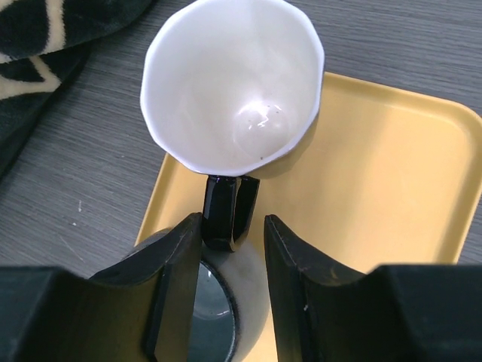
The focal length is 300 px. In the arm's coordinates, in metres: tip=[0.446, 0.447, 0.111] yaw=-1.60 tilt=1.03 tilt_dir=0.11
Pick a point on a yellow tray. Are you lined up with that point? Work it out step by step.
Yellow tray: at (382, 188)
Going straight down, the gripper lands at: (232, 219)
Gap right in the picture ~ 0.090 m
Gap up in the picture ~ 0.024 m
Picture right, in the arm's axes = (cos(yaw), sin(yaw)) = (cos(-1.60), sin(-1.60)) = (-0.029, -1.000)
Picture up, in the arm's axes = (-sin(yaw), cos(yaw)) = (1.000, -0.029)
Move = gap right * picture right + gap up * picture up = 0.090 * (-0.029, -1.000) + 0.024 * (1.000, -0.029) = (0.021, -0.091) m
New position = tip + move = (0.446, 0.447) + (0.021, -0.091) = (0.467, 0.356) m
Distance to move = sqrt(0.021**2 + (-0.091)**2) = 0.093 m
Lined up (within 0.02 m)? 0.093 >= 0.02, so no
